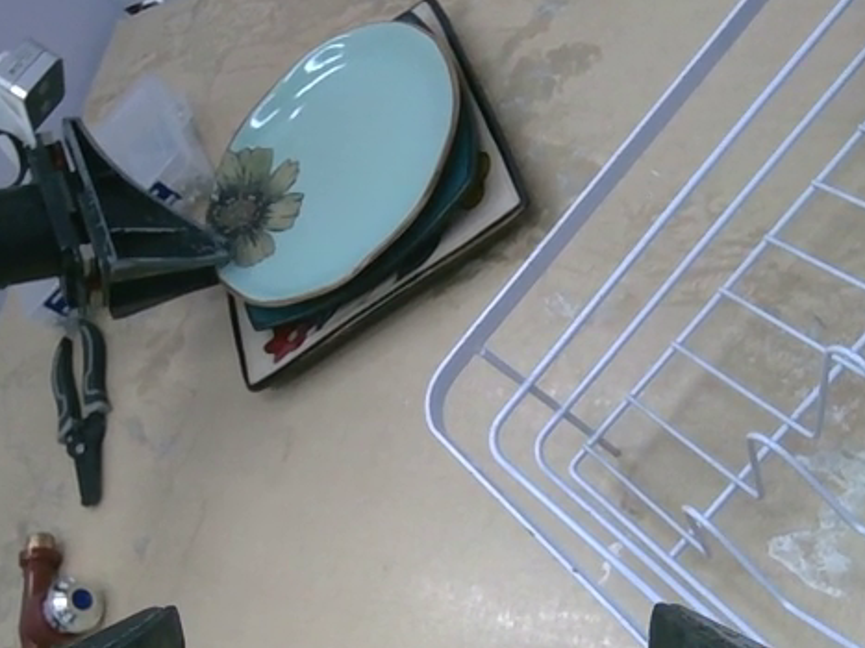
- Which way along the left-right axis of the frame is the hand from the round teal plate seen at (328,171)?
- right
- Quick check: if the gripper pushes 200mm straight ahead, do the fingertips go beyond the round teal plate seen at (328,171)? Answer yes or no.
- no
